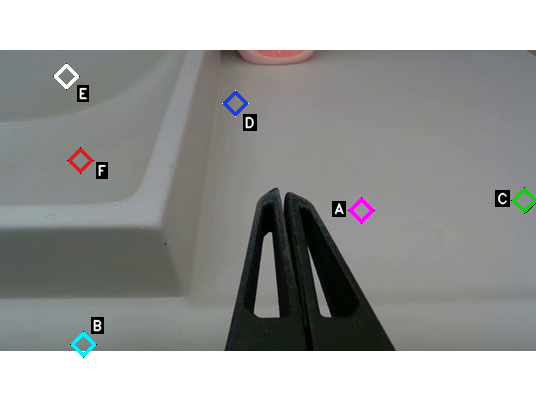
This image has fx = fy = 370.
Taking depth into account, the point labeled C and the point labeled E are 460 millimeters apart.
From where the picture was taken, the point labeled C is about 260 millimeters away.
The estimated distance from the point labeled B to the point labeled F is 239 millimeters.
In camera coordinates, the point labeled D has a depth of 352 millimeters.
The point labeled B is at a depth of 174 millimeters.
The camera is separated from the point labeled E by 415 millimeters.
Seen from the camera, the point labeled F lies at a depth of 362 millimeters.
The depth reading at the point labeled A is 253 millimeters.
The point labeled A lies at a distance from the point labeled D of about 169 millimeters.
